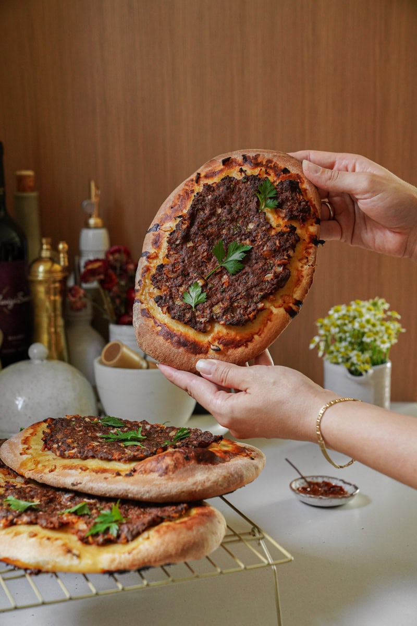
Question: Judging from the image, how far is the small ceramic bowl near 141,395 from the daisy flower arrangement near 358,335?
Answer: 0.30 m

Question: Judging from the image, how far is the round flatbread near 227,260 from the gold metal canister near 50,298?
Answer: 0.37 m

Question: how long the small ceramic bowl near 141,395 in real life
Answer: 0.12 m

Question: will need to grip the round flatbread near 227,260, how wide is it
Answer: 0.17 m

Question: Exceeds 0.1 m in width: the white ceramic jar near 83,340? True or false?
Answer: false

